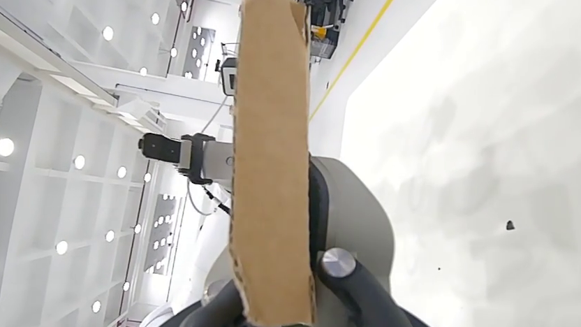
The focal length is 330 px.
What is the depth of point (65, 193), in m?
5.16
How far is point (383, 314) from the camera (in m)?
0.07
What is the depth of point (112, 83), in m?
5.39
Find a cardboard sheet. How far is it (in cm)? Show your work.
Location: (269, 225)
Endpoints: (234, 151), (307, 149)
Apparent size = sqrt((307 - 234)^2 + (151 - 149)^2) = 73 px
Physical size ≈ 1.9 cm
Distance from the camera = focal length * physical size / apparent size = 330 * 1.9 / 73 = 8.6 cm
